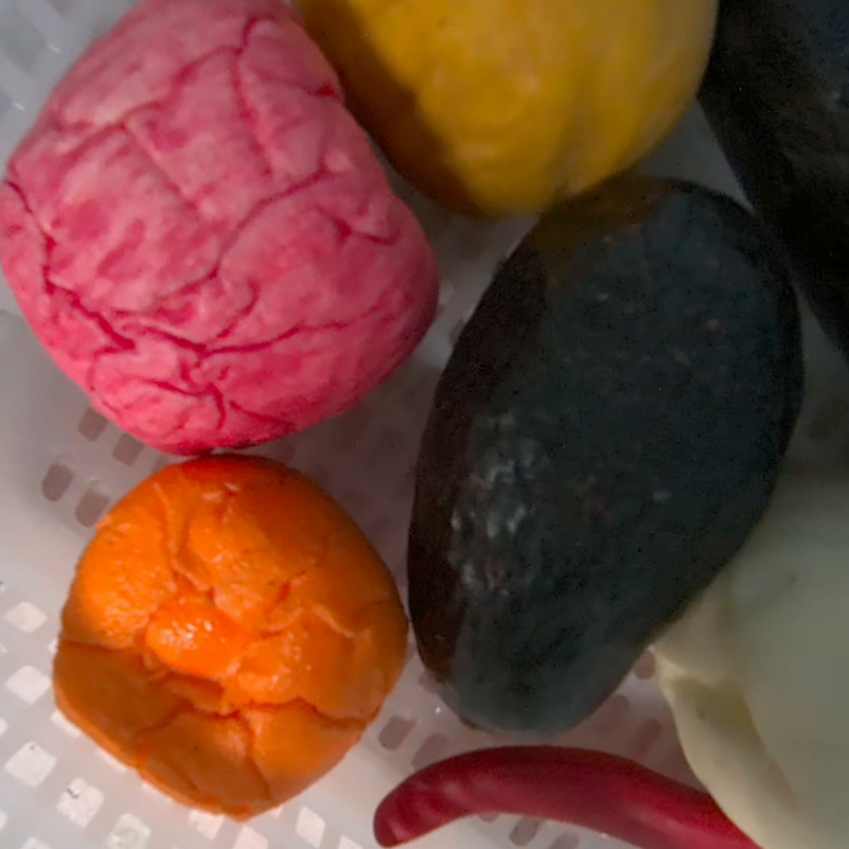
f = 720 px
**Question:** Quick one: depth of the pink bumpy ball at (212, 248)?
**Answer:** About 9.8 centimetres.

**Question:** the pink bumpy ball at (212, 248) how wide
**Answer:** About 5.6 centimetres.

